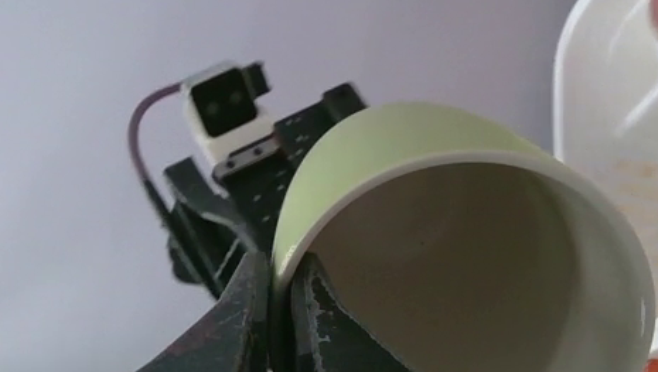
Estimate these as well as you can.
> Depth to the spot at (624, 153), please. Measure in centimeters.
Around 50.0 centimeters.
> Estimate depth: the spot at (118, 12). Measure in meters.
About 0.856 meters.
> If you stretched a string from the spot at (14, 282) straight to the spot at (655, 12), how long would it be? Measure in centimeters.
approx 87.2 centimeters
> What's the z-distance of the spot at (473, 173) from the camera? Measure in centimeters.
The spot at (473, 173) sits about 17.6 centimeters away.
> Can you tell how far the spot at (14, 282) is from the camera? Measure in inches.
Looks like 34.9 inches.
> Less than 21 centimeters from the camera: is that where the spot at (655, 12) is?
no
